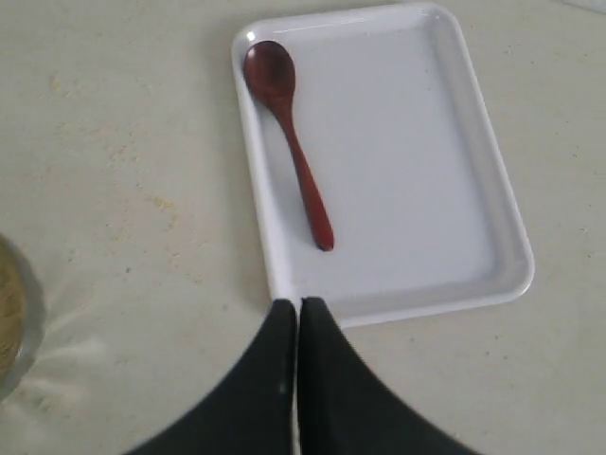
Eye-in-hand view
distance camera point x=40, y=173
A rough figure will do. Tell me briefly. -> It's about 14 inches away.
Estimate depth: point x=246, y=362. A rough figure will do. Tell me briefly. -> 3 inches.
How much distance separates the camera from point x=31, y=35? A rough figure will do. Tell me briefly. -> Point x=31, y=35 sits about 15 inches away.
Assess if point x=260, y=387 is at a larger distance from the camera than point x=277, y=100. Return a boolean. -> false
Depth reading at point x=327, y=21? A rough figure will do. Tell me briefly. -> Around 16 inches.
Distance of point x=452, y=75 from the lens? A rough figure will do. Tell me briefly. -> About 15 inches.
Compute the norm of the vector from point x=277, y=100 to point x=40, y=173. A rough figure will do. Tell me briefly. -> About 8 inches.
